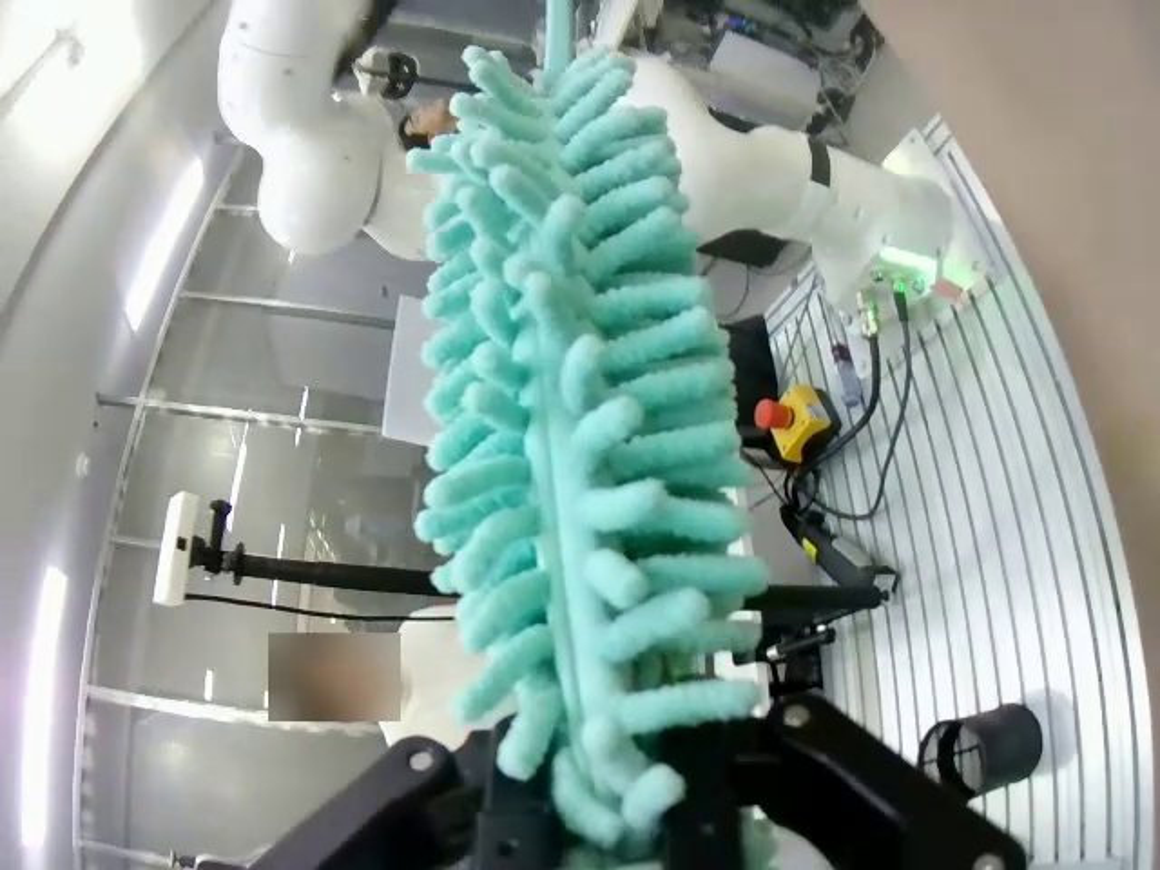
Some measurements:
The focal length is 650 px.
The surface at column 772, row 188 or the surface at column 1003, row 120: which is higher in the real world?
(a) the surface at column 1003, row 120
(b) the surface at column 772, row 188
b

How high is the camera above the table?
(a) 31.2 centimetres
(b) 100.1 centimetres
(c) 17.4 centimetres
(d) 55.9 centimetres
d

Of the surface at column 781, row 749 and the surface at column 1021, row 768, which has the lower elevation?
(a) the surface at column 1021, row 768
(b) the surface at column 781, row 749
a

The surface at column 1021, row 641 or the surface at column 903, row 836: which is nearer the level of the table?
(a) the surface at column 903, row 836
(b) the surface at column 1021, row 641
b

